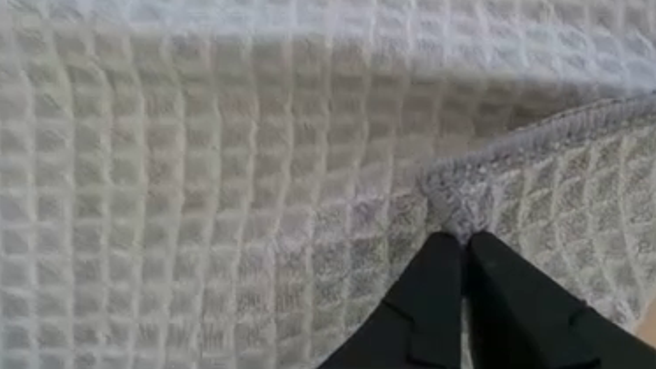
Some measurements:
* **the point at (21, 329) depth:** 132 millimeters
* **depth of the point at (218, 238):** 126 millimeters
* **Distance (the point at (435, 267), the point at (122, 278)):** 74 millimeters
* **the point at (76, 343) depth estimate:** 132 millimeters
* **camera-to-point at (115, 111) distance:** 121 millimeters
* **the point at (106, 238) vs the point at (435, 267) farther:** The point at (106, 238)
